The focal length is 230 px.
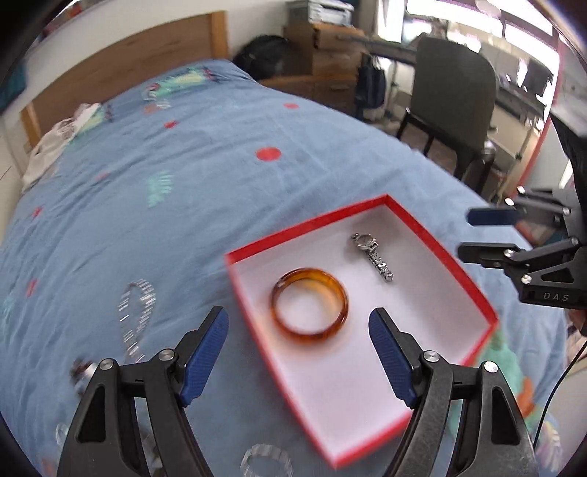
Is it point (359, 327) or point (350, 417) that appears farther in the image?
point (359, 327)

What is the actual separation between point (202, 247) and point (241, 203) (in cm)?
8.4

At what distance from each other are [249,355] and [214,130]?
1.582 ft

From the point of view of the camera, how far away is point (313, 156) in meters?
0.37

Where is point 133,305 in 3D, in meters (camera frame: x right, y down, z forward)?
(-0.183, 0.061, 0.198)

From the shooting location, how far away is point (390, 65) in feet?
3.88

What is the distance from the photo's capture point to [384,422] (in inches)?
5.71

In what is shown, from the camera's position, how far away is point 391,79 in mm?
1260

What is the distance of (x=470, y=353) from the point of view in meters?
0.15

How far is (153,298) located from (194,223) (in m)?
0.11

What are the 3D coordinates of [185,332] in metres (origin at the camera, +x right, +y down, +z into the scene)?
(-0.107, 0.077, 0.185)

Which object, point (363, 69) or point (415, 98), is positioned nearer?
point (415, 98)

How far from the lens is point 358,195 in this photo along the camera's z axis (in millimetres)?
303

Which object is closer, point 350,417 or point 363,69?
point 350,417

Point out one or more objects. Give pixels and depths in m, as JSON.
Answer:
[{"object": "silver wristwatch", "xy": [372, 251], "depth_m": 0.249}, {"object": "red-rimmed white box", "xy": [473, 294], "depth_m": 0.184}]

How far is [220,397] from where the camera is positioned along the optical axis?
0.504 feet

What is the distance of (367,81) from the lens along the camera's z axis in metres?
1.16

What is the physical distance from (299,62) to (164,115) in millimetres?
1174
